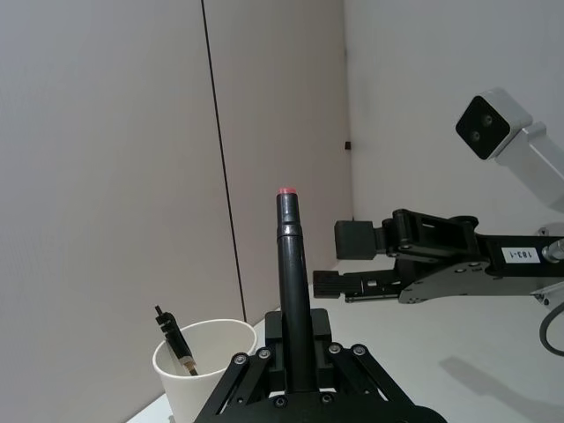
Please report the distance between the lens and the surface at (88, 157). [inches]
It's 13.2 inches away.
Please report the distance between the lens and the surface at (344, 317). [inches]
It's 21.8 inches away.
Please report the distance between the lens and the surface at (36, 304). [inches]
It's 11.7 inches away.
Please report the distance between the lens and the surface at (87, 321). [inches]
It's 13.2 inches away.
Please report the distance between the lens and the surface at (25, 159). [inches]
It's 11.5 inches away.
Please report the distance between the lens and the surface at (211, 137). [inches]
It's 18.3 inches away.
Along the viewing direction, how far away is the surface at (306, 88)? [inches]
About 25.2 inches from the camera.
